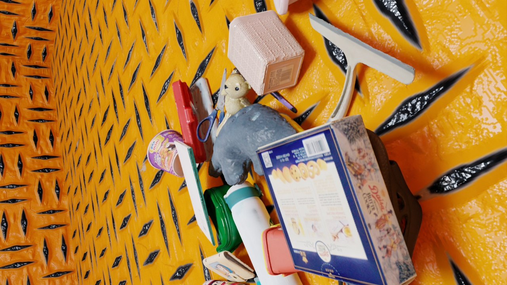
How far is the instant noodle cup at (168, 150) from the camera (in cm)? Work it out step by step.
Edges: (171, 129), (171, 174)
Real size ≈ 11.3 cm
Size in the image = 174 − 129 = 45 px
Focal length ≈ 360 px
Distance from the camera = focal length × real size / size in the image = 360 × 11.3 / 45 = 90.4 cm
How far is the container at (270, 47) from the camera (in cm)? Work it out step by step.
Edges: (266, 10), (266, 94)
Real size ≈ 14.1 cm
Size in the image = 94 − 10 = 84 px
Distance from the camera = focal length × real size / size in the image = 360 × 14.1 / 84 = 60.4 cm
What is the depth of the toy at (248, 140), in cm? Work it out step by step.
Edges: (272, 108), (214, 177)
Real size ≈ 16.2 cm
Size in the image = √((272 − 214)² + (177 − 108)²) = 90 px
Distance from the camera = focal length × real size / size in the image = 360 × 16.2 / 90 = 64.8 cm
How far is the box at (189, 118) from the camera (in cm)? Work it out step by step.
Edges: (185, 81), (201, 162)
Real size ≈ 19.5 cm
Size in the image = √((201 − 185)² + (162 − 81)²) = 83 px
Distance from the camera = focal length × real size / size in the image = 360 × 19.5 / 83 = 84.6 cm
